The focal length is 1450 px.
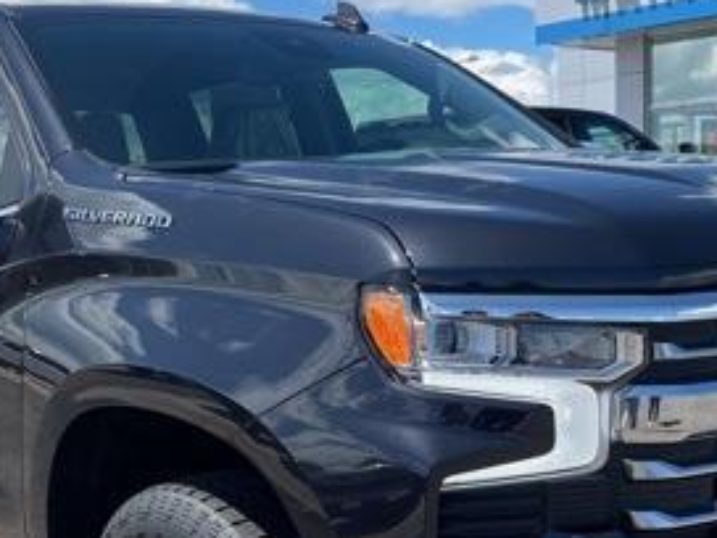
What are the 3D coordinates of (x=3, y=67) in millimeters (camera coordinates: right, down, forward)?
(-884, -499, 3688)

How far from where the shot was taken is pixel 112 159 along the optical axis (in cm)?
341

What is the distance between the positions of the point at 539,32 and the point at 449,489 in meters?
26.1

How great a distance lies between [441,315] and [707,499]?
544mm

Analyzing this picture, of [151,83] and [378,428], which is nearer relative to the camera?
[378,428]

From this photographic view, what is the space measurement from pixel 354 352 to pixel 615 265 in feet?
1.49

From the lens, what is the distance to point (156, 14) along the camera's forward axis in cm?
413

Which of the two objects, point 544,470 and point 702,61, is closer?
point 544,470

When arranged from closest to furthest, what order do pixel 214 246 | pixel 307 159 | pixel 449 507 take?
pixel 449 507
pixel 214 246
pixel 307 159

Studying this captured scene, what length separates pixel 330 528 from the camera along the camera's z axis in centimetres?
238

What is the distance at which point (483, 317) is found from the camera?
2.34 m

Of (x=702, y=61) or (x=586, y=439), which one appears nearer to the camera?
(x=586, y=439)

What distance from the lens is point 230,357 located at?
8.62 feet

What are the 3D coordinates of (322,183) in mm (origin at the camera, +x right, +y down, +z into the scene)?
(-72, -170, 2953)

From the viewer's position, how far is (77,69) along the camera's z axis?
3.69 m

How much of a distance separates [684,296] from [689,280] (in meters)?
0.04

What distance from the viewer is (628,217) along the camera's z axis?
250 cm

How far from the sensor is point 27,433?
10.6ft

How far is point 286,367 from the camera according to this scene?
2521mm

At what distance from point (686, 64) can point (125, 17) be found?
22.9 meters

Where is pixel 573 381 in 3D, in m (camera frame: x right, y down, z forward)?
(0.34, 0.18, 2.32)

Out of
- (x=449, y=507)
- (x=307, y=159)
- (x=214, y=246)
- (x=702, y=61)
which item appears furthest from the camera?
(x=702, y=61)

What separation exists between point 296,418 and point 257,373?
14cm
